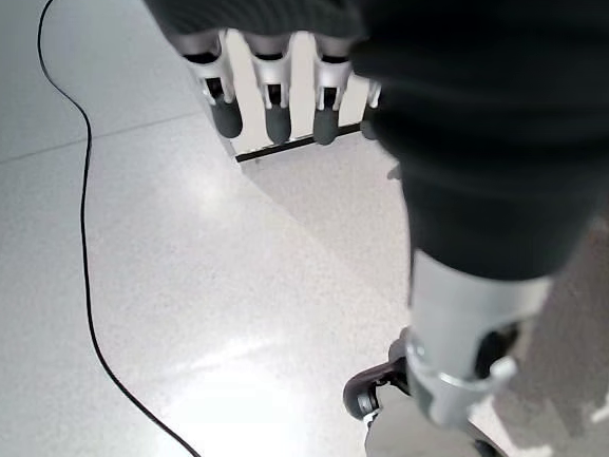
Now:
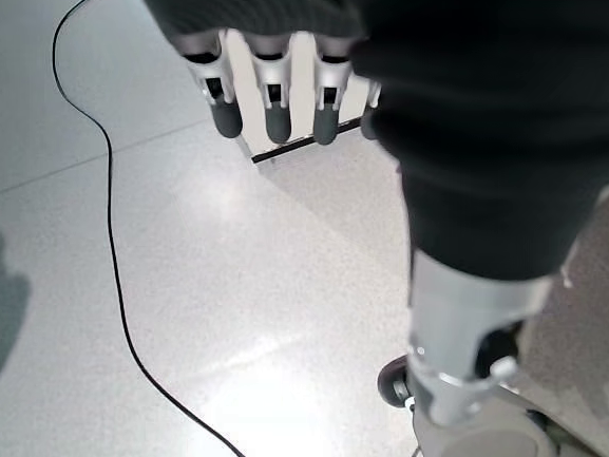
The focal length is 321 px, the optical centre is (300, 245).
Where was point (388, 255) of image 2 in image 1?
[365, 266]
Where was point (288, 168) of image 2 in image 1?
[272, 170]
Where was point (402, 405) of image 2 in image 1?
[362, 420]
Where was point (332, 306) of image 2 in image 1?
[305, 314]
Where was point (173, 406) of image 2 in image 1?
[134, 406]
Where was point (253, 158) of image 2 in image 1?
[237, 157]
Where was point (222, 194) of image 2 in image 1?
[202, 191]
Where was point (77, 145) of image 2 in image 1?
[56, 128]
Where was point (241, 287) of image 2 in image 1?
[213, 288]
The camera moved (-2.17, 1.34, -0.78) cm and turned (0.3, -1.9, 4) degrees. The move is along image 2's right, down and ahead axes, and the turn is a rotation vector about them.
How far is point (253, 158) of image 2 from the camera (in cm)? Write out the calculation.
Match in image 1: (237, 157)
Lens distortion: small
With the camera's turn undone = (237, 157) rotated by (-0.3, 1.9, -4) degrees = (242, 164)
Shift in x = 242 - 253 = -11 px
Pixels from centre = 242 - 300 = -58 px
Depth = (focal length × move right - pixels from centre × move ahead) / shift = (321 × (-2.17) - (-58) × (-0.78)) / (-11) = (-696.57 - 45.24) / (-11) = -741.81 / (-11) = 67.4 cm
